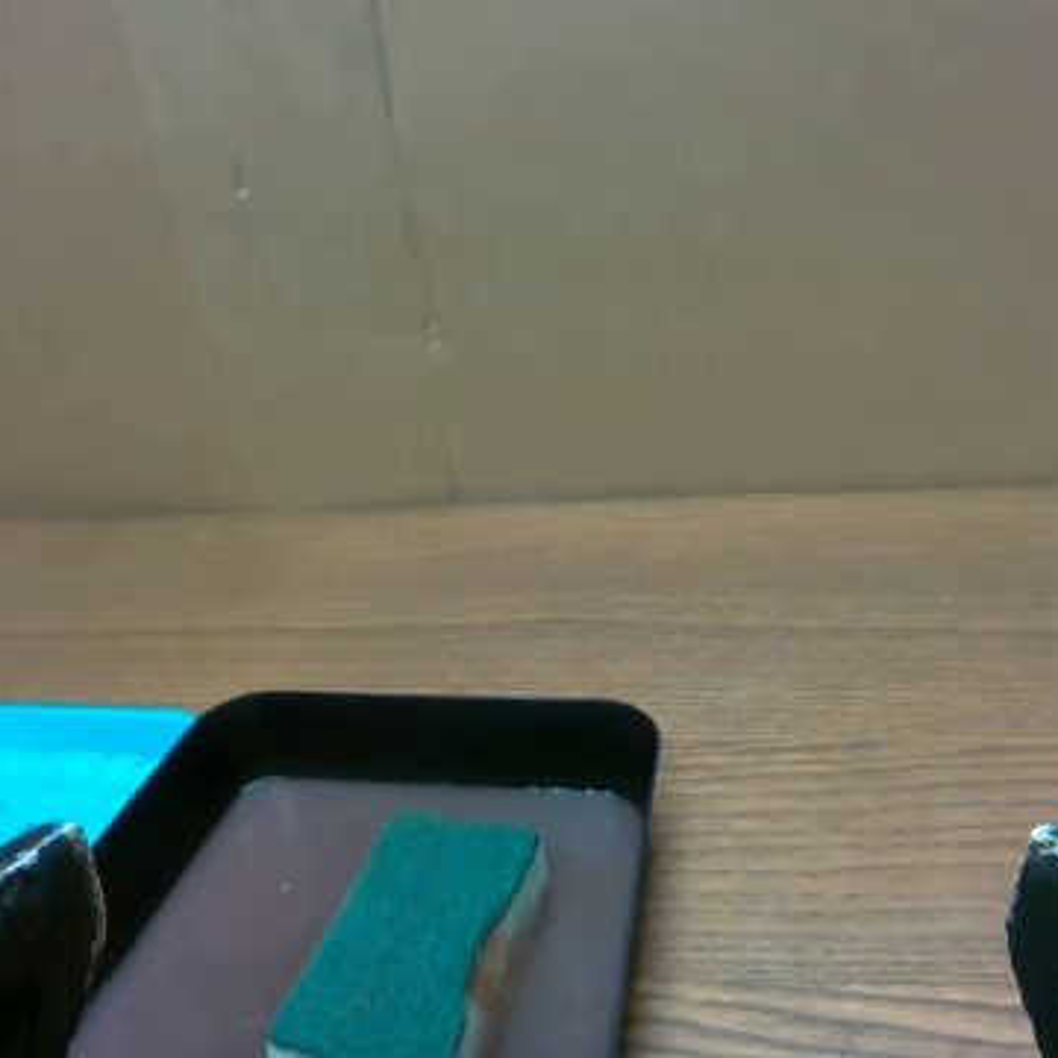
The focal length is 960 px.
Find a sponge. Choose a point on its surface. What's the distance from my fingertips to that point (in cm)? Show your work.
Where the fingertips would meet: pixel (547, 875), depth ≈ 9.5 cm
Sponge: pixel (404, 938), depth ≈ 28.4 cm
Forward = object depth - fingertip depth = 28.4 - 9.5 = 18.9 cm
Right of the fingertips ≈ -4.3 cm
Down from the fingertips ≈ 8.9 cm
Distance = √(forward² + right² + down²) = √(18.9² + (-4.3)² + 8.9²) = 21.3 cm
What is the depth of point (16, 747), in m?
0.444
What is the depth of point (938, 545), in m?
0.534
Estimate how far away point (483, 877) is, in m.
0.302
